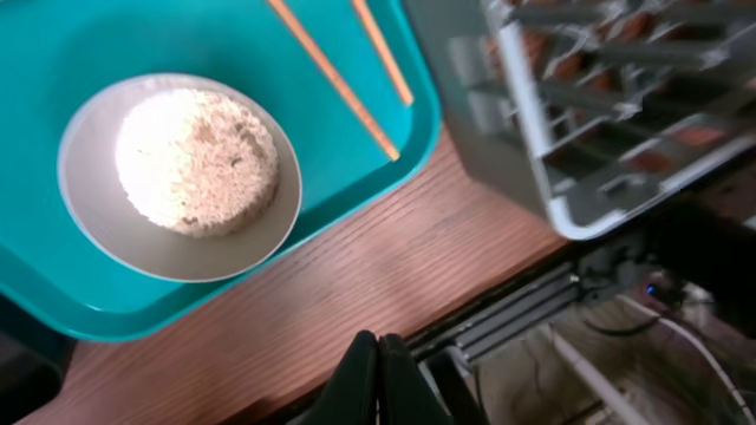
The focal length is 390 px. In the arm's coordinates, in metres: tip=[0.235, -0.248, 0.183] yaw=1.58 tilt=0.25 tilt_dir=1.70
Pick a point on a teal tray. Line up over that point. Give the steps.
Teal tray: at (71, 47)
Going straight down, the gripper lands at: (309, 151)
Gap right in the image ≈ -0.124 m
Gap up in the image ≈ 0.065 m
Image right, in the arm's axes = (cos(yaw), sin(yaw)) = (cos(1.58), sin(1.58)) = (-0.009, 1.000)
Image up, in the arm's axes = (-sin(yaw), cos(yaw)) = (-1.000, -0.009)
Move = gap right × image right + gap up × image up = -0.124 × (-0.009, 1.000) + 0.065 × (-1.000, -0.009) = (-0.064, -0.125) m
Goal = tip + move = (0.235, -0.248) + (-0.064, -0.125) = (0.171, -0.373) m
Distance to move = √((-0.064)² + (-0.125)²) = 0.140 m
Lined up before moving (within 0.02 m)? 0.140 ≥ 0.02, so no
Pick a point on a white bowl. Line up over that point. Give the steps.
White bowl: at (86, 211)
Going straight down, the gripper lands at: (309, 151)
Gap right in the image ≈ -0.122 m
Gap up in the image ≈ -0.015 m
Image right, in the arm's axes = (cos(yaw), sin(yaw)) = (cos(1.58), sin(1.58)) = (-0.009, 1.000)
Image up, in the arm's axes = (-sin(yaw), cos(yaw)) = (-1.000, -0.009)
Move = gap right × image right + gap up × image up = -0.122 × (-0.009, 1.000) + (-0.015) × (-1.000, -0.009) = (0.016, -0.122) m
Goal = tip + move = (0.235, -0.248) + (0.016, -0.122) = (0.251, -0.370) m
Distance to move = √(0.016² + (-0.122)²) = 0.123 m
Lined up before moving (within 0.02 m)? 0.123 ≥ 0.02, so no
